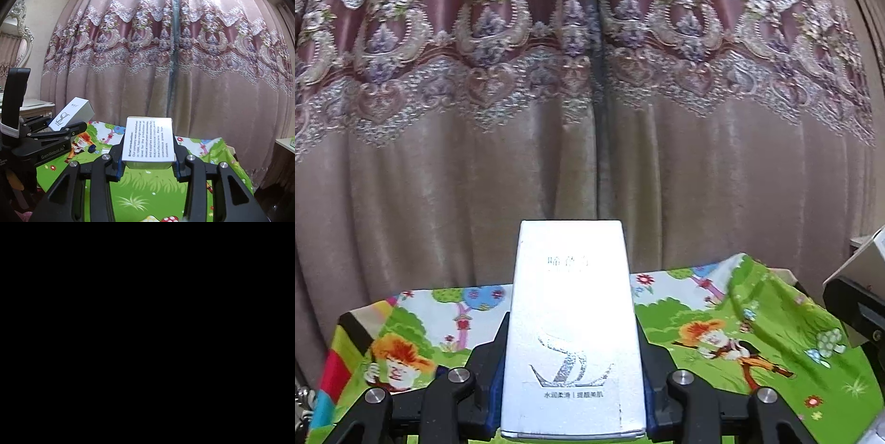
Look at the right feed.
What gripper opening do I need for the tall silver box seen at [574, 328] (centimetres)?
around 4.1 cm

